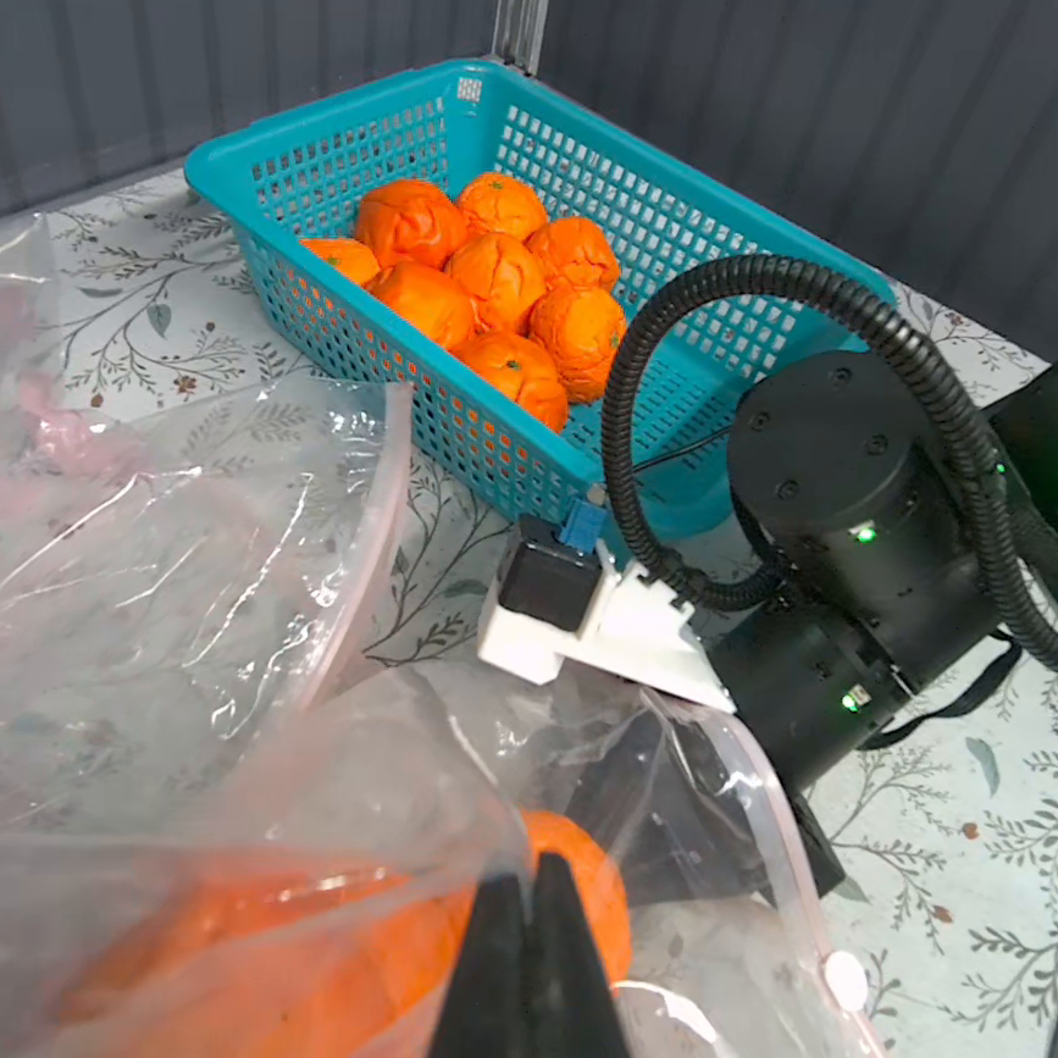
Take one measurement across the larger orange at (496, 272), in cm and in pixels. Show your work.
Real span ≈ 5.8 cm
Edge pixels: (476, 237), (524, 322)
Span in pixels = sqrt((524 - 476)^2 + (322 - 237)^2) = 98 px
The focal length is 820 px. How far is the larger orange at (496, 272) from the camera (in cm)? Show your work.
Depth = focal length * real span / span in pixels = 820 * 5.8 / 98 = 48.5 cm
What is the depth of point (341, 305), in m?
0.406
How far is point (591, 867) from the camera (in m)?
0.268
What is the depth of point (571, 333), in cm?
48.1
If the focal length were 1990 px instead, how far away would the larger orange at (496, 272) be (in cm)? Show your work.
Depth = focal length * real span / span in pixels = 1990 * 5.8 / 98 = 117.8 cm
